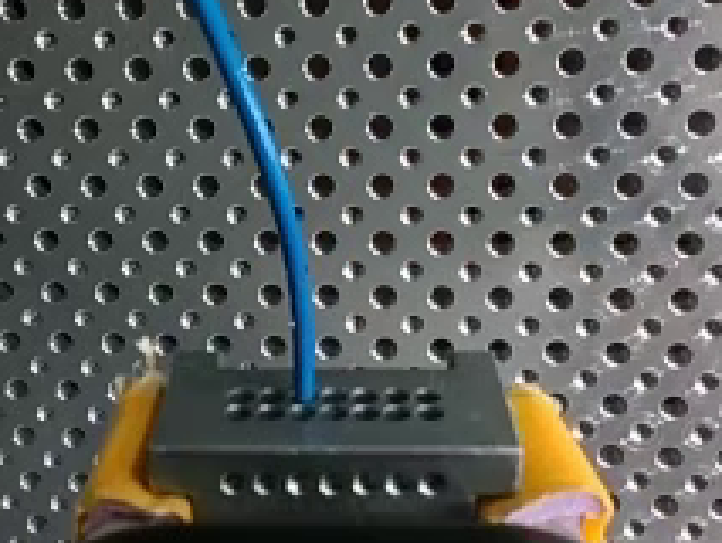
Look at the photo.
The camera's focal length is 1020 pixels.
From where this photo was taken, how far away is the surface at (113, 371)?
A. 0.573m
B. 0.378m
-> B
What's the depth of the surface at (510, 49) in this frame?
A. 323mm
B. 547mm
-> A
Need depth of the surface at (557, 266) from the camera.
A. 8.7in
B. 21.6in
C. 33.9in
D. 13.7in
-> D
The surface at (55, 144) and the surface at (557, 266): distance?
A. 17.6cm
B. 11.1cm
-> A
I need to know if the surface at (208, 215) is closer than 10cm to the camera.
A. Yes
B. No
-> B
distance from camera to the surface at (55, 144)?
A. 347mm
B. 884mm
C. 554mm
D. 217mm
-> A
